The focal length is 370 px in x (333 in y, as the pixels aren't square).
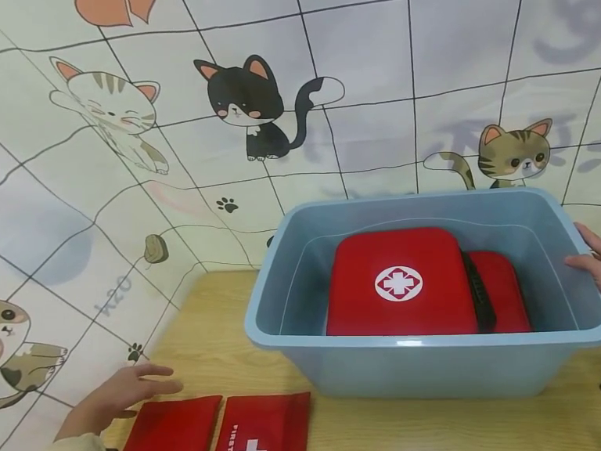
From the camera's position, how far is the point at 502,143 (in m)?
0.513

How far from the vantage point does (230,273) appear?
2.774 feet

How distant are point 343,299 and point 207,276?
420 millimetres

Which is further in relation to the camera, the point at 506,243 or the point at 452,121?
the point at 506,243

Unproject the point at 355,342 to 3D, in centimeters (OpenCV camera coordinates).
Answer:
(6.0, 14.2, 39.5)

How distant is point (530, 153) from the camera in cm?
51.6

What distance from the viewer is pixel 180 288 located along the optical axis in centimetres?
79.7

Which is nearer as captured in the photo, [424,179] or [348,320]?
[348,320]

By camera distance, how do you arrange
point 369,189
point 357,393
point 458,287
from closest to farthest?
point 458,287 → point 357,393 → point 369,189

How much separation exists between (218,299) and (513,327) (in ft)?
1.829

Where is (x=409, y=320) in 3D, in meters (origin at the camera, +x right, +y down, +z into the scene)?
(0.137, 0.134, 0.450)

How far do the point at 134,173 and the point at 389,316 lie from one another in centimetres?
48.4

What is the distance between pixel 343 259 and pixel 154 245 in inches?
14.30

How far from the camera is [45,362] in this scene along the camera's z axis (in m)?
0.543

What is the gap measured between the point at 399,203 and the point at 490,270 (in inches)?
7.17

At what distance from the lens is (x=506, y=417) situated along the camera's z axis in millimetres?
452

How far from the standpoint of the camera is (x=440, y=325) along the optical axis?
0.433 m

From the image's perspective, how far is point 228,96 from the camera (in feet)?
1.737

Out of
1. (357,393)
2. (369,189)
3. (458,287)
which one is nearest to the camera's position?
(458,287)

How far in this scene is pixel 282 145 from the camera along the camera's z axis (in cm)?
57.7

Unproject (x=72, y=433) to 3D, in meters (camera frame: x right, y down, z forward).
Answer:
(-0.248, 0.256, 0.444)

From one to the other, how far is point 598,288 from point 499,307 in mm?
163
